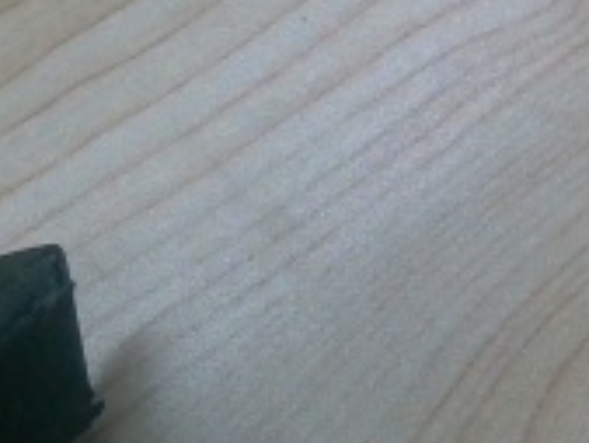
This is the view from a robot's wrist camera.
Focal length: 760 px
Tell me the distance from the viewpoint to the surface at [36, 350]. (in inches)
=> 3.0
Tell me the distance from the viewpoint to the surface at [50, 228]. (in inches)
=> 4.3
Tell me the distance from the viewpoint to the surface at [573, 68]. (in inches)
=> 4.4
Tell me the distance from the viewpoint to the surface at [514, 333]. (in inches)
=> 3.7
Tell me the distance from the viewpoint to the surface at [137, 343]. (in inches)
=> 4.0
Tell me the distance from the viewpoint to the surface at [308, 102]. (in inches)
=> 4.5
